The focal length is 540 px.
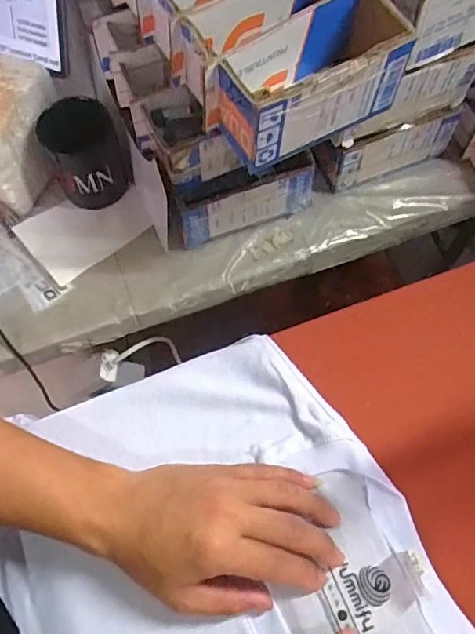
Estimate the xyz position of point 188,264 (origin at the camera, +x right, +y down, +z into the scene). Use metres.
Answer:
(-0.056, -0.060, 0.623)

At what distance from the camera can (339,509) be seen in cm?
38.6

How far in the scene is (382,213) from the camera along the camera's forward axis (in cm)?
65.4

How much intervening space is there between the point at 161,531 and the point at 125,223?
0.412 metres

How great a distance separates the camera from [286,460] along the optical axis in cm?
40.1

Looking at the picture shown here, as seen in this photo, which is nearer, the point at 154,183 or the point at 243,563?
the point at 243,563

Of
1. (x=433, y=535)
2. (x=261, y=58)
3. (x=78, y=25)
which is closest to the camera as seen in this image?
(x=433, y=535)

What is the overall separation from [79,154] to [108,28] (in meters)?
0.140

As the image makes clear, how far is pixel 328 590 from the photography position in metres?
0.360

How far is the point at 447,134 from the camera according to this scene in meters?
0.651

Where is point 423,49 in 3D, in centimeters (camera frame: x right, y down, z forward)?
(17.5, -25.0, 52.3)

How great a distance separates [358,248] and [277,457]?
0.337m

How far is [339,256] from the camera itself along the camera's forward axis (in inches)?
25.72

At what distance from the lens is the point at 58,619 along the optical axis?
14.36 inches

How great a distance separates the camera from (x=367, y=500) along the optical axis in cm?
38.9

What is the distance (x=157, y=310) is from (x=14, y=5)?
1.188 ft

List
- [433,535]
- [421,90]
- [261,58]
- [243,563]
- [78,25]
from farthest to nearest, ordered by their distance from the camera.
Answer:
[78,25]
[421,90]
[261,58]
[433,535]
[243,563]

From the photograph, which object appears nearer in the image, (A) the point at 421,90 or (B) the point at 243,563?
(B) the point at 243,563

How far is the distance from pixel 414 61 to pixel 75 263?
407 millimetres

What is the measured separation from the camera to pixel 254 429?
1.353 ft

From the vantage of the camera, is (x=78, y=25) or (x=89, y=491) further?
(x=78, y=25)

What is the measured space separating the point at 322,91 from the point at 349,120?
61 mm

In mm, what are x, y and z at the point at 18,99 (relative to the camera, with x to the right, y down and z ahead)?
(-237, -234, 594)
